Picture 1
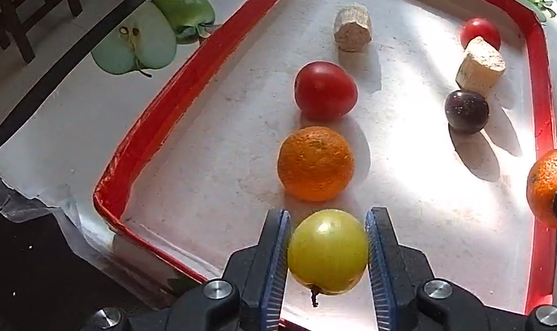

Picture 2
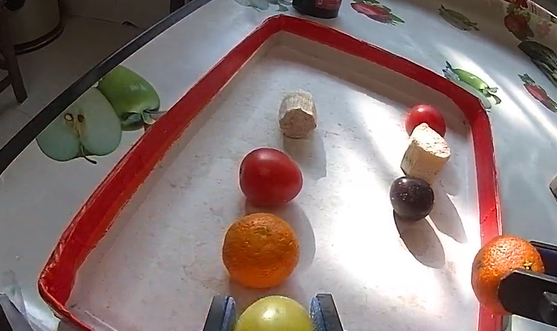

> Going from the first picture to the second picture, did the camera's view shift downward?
no
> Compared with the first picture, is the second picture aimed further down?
no
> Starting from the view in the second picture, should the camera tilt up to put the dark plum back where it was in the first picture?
no
